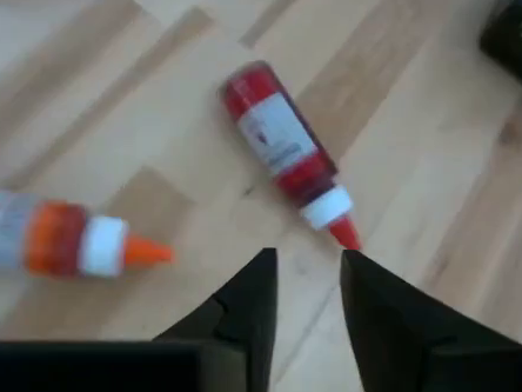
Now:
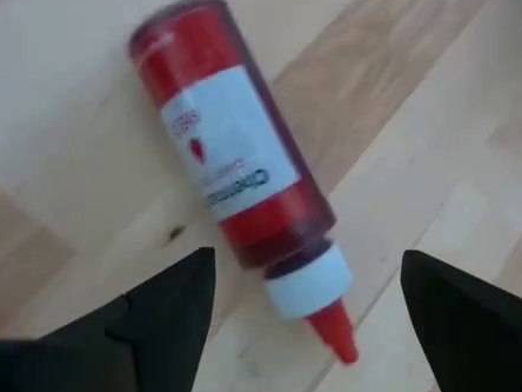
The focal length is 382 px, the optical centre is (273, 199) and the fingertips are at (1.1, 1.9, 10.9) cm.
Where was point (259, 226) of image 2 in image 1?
[295, 175]
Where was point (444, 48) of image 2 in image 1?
[400, 73]
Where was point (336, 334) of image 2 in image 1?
[346, 237]
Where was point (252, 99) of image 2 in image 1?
[287, 109]
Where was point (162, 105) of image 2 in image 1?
[238, 118]
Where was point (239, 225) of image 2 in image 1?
[284, 176]
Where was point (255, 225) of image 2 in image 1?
[293, 175]
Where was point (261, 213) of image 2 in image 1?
[296, 167]
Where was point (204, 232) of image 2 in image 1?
[263, 191]
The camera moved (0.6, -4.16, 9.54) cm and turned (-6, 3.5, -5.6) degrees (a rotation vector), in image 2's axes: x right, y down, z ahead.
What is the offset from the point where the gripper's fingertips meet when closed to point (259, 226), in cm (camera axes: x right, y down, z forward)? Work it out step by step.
Same point in image 1: (295, 175)
Lens distortion: small
Without the rotation = (295, 175) rotated by (6, -3.5, 5.6) degrees = (276, 136)
Shift in y = 136 - 226 = -90 px
Pixels from centre = 136 - 199 = -63 px
Depth = (focal length * move down - pixels from centre * move ahead) / shift = (382 * (-4.16) - (-63) * 9.54) / (-90) = (-1589.12 - (-601.02)) / (-90) = -988.1 / (-90) = 11.0 cm
Right of the camera = (x - centre x) * depth / focal length = (259 - 273) * 11.0 / 382 = -0.4 cm
Down from the camera = (y - centre y) * depth / focal length = (226 - 199) * 11.0 / 382 = 0.8 cm
From the fingertips = (right, down, depth) - fingertips = (-0.4, 0.8, 11.0) - (1.1, 1.9, 10.9) = (-1.5, -1.1, 0.1) cm
Would the fingertips close on that exact spot? yes
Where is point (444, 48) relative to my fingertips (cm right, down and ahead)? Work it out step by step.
Same point in image 1: (400, 73)
Lens distortion: small
Without the rotation = (400, 73) rotated by (6, -3.5, 5.6) degrees = (393, 42)
Shift in x = 393 - 444 = -51 px
Pixels from centre = 393 - 273 = 120 px
Depth = (focal length * move right - pixels from centre * move ahead) / shift = (382 * 0.6 - 120 * 9.54) / (-51) = (229.2 - 1144.8) / (-51) = -915.6 / (-51) = 18.0 cm
Right of the camera = (x - centre x) * depth / focal length = (444 - 273) * 18.0 / 382 = 8.1 cm
Down from the camera = (y - centre y) * depth / focal length = (48 - 199) * 18.0 / 382 = -7.1 cm
From the fingertips = (right, down, depth) - fingertips = (8.1, -7.1, 18.0) - (1.1, 1.9, 10.9) = (7.0, -9.0, 7.1) cm
Would the fingertips close on that exact spot? no
